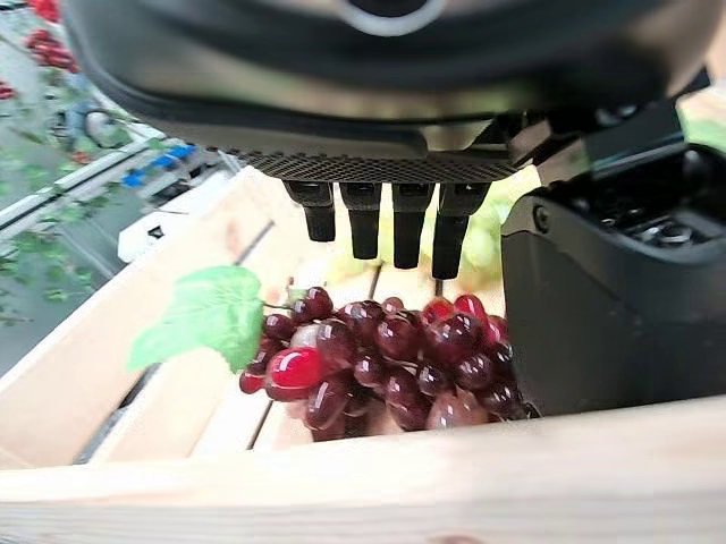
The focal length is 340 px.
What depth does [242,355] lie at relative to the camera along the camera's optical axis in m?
0.193

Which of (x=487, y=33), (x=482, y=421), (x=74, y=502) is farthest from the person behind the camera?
(x=482, y=421)

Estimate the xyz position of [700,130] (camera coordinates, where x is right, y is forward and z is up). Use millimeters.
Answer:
(184, 200, 89)

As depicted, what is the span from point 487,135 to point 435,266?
9.0 centimetres

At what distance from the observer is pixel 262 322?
7.86 inches

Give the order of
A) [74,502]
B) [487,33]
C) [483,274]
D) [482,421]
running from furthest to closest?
1. [483,274]
2. [482,421]
3. [74,502]
4. [487,33]

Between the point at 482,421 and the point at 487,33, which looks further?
the point at 482,421

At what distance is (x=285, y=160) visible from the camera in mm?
75

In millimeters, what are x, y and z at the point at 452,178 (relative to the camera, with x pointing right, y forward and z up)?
(18, 88, 27)

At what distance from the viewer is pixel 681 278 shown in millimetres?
52

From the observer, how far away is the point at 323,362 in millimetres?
162

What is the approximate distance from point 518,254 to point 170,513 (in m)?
0.097

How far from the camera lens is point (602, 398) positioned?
7.0cm

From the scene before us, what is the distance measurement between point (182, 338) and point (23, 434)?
0.115 m

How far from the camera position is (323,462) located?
0.067 metres

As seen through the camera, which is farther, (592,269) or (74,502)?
(74,502)

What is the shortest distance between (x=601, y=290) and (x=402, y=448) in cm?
4.3

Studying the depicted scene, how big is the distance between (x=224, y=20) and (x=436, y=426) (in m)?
0.139

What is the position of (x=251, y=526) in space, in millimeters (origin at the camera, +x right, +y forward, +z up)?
(-27, 71, -49)

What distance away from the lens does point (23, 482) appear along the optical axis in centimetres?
10.5

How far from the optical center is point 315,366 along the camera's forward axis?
0.162m

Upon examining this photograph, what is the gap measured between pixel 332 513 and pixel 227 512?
2.6 centimetres

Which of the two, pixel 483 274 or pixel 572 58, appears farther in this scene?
pixel 483 274
